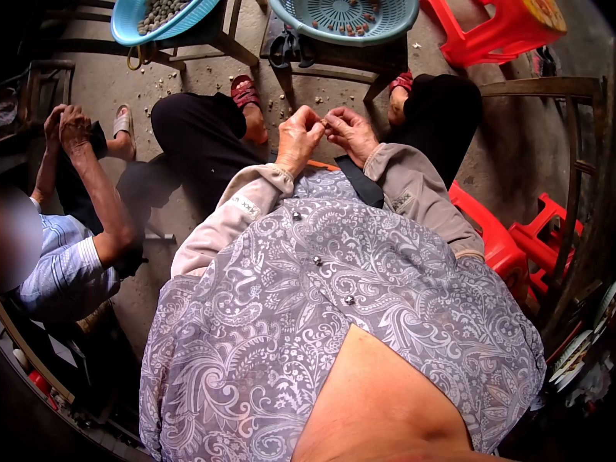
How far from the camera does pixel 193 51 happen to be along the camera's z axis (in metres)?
0.636

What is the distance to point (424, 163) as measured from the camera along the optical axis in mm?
365

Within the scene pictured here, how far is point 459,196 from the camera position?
699mm

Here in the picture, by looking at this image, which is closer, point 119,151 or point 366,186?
point 366,186

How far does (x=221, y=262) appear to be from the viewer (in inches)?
8.53

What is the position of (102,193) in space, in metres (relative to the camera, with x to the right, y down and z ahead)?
(-0.446, -0.080, 0.366)

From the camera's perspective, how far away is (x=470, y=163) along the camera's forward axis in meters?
0.775

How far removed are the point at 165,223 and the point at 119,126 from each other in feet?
1.653

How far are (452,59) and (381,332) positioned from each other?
0.992m

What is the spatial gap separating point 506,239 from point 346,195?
50.2cm

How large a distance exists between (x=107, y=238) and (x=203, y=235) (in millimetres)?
279

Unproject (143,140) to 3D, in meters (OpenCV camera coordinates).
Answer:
(-0.727, -0.395, 0.808)

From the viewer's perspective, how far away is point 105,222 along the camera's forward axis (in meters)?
0.373

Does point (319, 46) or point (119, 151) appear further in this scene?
point (119, 151)

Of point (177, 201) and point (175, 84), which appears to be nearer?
point (175, 84)

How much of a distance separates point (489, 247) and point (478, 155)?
1.598ft

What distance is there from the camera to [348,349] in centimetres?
16.7

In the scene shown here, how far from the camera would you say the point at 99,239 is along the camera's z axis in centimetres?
36.8

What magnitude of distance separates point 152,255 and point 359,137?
111.0cm

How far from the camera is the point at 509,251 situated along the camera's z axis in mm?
450

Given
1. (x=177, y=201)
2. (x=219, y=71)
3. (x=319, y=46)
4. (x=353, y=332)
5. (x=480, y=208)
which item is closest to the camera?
(x=353, y=332)

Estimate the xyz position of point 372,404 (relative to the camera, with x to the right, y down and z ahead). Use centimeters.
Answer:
(4.5, 12.0, 12.8)

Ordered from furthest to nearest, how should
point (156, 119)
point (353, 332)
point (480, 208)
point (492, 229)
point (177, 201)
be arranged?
point (177, 201), point (480, 208), point (492, 229), point (156, 119), point (353, 332)
